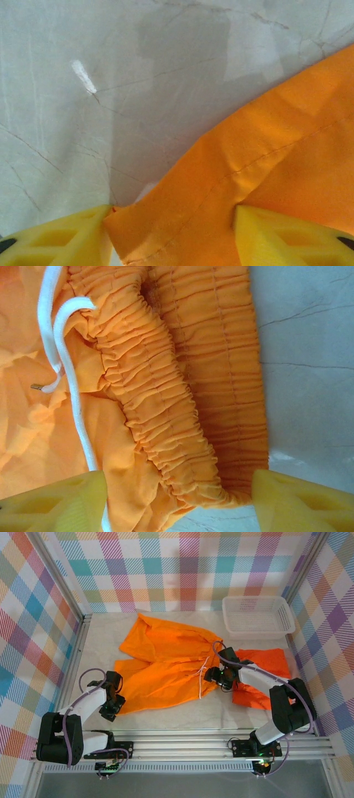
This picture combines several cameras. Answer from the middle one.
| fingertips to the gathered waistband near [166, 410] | 3.1 cm |
